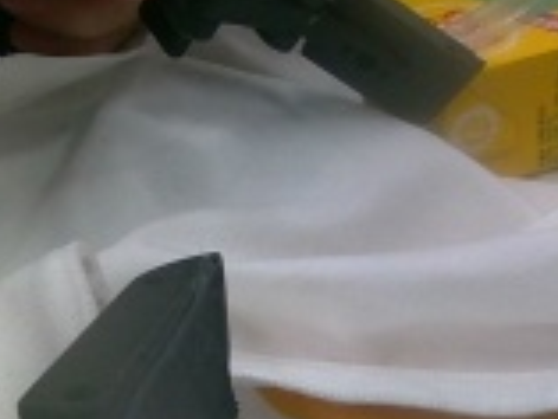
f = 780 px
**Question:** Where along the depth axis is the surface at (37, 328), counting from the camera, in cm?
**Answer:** approximately 18.2 centimetres

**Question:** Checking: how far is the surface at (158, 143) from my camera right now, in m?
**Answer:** approximately 0.220 metres

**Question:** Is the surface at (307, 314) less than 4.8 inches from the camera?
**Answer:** no

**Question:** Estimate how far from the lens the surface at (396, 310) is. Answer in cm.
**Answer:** approximately 15.7 centimetres

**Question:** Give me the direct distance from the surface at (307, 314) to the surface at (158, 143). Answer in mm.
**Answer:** approximately 80 millimetres

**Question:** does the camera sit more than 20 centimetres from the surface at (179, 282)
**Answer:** no

